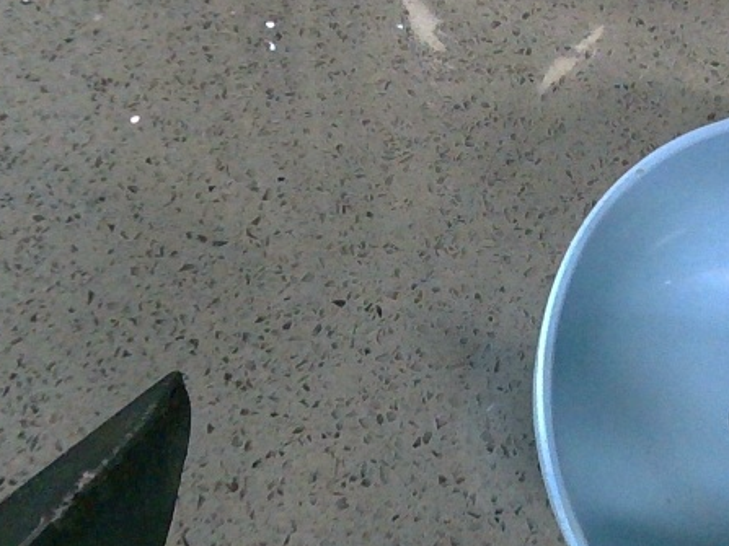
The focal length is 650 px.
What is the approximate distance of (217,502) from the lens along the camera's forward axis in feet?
0.549

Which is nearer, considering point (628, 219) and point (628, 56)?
point (628, 219)

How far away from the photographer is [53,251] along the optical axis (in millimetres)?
190

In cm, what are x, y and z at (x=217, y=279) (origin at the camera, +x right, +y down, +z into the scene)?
(-4.2, 0.2, 18.7)

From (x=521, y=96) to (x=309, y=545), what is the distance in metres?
0.147

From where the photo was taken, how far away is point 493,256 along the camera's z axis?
0.189 meters

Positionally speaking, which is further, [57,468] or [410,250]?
[410,250]

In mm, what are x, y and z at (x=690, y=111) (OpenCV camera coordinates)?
(107, -53, 207)

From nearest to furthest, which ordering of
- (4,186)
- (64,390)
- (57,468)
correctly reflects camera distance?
(57,468) → (64,390) → (4,186)

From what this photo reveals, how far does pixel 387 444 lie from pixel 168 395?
3.51 inches

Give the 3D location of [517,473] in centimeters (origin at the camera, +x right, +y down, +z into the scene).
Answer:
(4.0, 5.2, 16.9)

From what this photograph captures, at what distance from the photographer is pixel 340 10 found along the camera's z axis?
219mm

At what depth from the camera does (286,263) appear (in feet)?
0.620

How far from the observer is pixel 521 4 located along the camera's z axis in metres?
0.220

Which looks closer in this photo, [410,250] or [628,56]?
[410,250]

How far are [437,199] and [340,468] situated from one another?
0.082 metres

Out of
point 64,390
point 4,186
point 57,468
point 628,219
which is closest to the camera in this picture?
point 57,468

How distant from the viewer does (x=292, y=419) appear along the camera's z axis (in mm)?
174

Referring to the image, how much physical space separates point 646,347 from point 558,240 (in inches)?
1.55

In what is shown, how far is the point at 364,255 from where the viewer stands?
0.190 metres

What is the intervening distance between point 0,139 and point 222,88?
0.226ft

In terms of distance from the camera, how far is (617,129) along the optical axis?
20.4 centimetres

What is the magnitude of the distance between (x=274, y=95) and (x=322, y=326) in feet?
0.255
